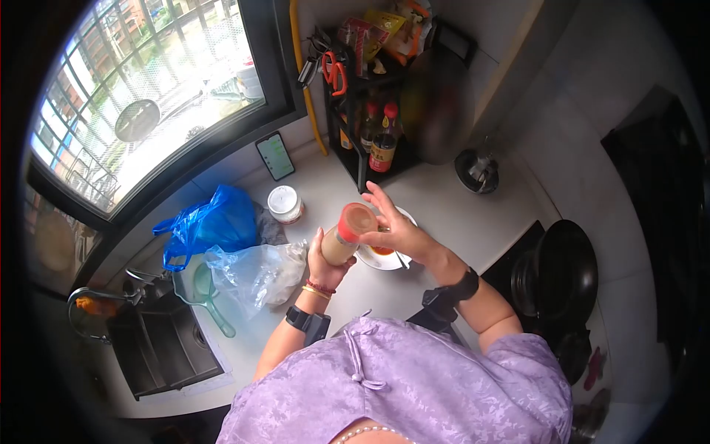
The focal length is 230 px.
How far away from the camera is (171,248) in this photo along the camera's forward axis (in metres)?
0.374

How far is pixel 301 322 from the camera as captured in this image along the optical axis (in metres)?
0.364

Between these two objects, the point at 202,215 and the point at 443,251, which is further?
the point at 202,215

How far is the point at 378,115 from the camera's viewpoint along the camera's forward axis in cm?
57.3

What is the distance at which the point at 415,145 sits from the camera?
0.701 m

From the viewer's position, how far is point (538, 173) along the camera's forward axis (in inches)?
28.55

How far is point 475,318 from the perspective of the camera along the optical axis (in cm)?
32.6

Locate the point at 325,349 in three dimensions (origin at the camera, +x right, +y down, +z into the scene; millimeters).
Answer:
(-60, 176, 260)

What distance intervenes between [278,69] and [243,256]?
432 mm

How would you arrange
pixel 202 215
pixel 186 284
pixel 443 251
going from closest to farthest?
1. pixel 443 251
2. pixel 202 215
3. pixel 186 284

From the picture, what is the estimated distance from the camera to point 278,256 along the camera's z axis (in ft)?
1.699

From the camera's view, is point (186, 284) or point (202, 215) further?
point (186, 284)

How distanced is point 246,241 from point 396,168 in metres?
0.485

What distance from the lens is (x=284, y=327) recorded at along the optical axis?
361mm

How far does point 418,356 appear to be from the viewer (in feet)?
0.710

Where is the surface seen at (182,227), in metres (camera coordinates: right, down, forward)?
(-0.394, 0.021, 0.356)

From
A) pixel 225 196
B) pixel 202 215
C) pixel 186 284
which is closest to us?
pixel 202 215

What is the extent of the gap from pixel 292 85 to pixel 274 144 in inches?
7.41

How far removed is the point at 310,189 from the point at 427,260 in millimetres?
479

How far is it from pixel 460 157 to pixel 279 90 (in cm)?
58.4

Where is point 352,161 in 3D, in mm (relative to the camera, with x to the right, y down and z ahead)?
(-55, -169, 676)

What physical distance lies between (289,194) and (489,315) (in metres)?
0.548
